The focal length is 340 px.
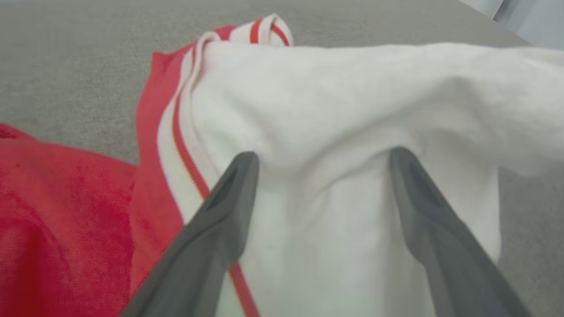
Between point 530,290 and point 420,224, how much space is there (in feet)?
0.492

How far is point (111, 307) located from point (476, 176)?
13.7 cm

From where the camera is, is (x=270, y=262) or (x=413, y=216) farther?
(x=270, y=262)

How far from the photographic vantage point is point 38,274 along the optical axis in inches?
5.34

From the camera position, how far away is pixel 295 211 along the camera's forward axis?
0.112 metres

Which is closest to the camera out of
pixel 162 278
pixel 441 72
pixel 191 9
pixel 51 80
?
pixel 162 278

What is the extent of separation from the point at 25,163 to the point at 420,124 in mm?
156

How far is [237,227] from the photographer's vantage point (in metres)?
0.088

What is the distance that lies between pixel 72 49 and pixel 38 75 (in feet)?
0.105

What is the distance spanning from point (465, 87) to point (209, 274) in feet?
0.270

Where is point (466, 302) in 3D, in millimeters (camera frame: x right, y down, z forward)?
(34, 27, 59)

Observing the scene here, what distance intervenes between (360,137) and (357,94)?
0.014 m

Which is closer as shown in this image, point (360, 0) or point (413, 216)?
point (413, 216)

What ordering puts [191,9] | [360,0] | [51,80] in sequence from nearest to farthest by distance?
1. [51,80]
2. [191,9]
3. [360,0]

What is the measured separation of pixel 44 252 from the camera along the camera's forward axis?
0.139 meters

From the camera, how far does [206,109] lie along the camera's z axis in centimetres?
12.0

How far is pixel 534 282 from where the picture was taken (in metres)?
0.172

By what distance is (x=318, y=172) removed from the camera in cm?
11.1

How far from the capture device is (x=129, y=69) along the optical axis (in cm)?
23.2

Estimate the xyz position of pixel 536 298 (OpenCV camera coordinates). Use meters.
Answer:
(0.137, 0.078, 0.166)

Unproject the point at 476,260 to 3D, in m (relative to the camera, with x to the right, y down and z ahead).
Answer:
(0.039, 0.021, 0.063)

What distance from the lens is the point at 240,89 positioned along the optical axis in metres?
0.117

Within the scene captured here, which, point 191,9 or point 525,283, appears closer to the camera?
point 525,283
